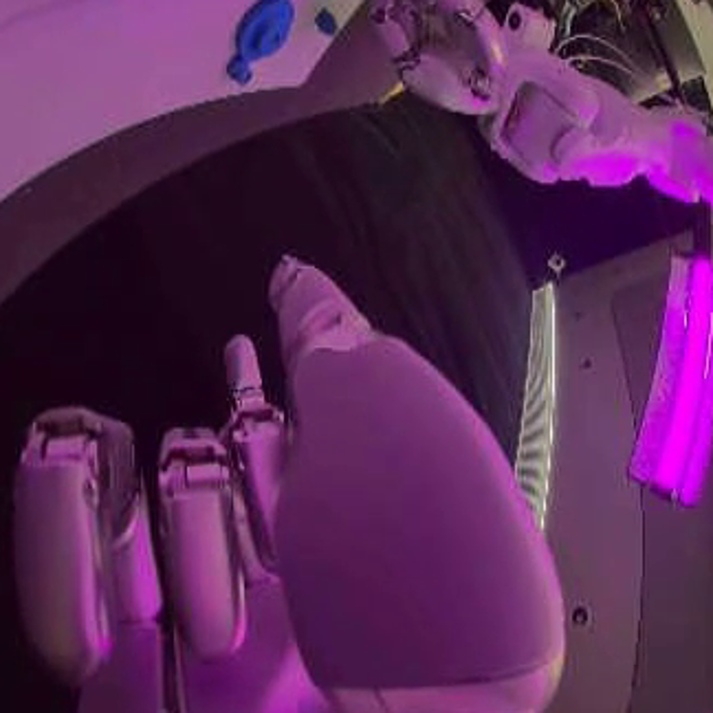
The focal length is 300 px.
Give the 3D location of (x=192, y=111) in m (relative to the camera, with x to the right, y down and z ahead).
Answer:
(-0.166, -0.216, 0.249)

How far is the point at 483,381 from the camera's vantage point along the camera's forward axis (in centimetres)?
156.9

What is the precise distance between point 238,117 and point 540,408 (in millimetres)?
2150

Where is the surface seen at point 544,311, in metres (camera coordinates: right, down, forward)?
(1.724, -0.365, 2.441)

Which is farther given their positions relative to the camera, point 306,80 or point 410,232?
point 410,232

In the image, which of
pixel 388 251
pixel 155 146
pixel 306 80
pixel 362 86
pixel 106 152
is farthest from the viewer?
pixel 388 251

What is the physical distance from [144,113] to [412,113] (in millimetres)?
1751

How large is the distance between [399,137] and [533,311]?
1.910m

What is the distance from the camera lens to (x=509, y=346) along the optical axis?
1952 millimetres

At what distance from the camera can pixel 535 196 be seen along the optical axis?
2307 millimetres

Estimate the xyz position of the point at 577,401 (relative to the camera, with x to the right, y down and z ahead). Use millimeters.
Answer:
(1493, 198, 1689)

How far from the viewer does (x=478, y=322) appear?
1.633 meters

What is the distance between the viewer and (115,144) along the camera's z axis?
188 mm

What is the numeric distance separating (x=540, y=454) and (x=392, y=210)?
1449mm

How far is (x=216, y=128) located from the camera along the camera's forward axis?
312 millimetres

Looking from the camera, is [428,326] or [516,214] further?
[516,214]

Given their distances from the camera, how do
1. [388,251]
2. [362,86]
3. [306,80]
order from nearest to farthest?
[306,80] < [362,86] < [388,251]

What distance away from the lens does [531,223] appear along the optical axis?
8.010ft

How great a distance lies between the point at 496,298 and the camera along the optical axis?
1902mm

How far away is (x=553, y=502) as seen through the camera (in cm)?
139.3

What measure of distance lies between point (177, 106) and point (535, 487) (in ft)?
6.413

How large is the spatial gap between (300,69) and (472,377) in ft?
4.552
